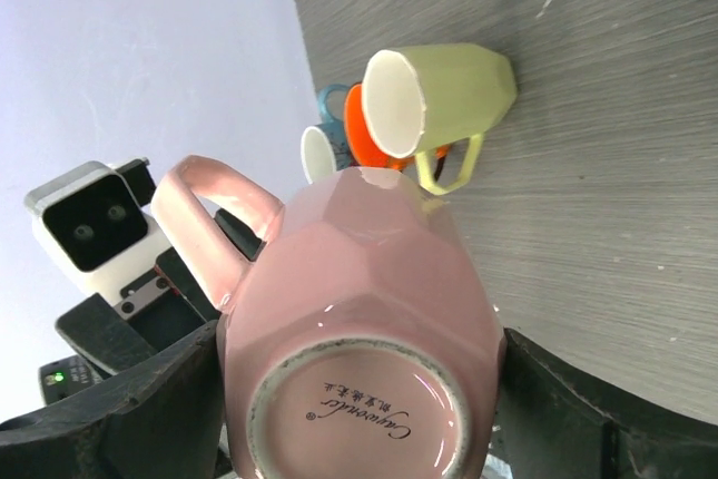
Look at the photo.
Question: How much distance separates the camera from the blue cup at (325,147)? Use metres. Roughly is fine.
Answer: 0.52 m

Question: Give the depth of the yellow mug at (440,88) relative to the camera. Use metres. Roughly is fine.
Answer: 0.35 m

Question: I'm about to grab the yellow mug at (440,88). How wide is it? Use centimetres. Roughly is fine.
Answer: 11 cm

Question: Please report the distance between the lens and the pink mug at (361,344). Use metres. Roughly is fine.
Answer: 0.09 m

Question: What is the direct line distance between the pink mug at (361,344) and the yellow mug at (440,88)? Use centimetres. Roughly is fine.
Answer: 30 cm

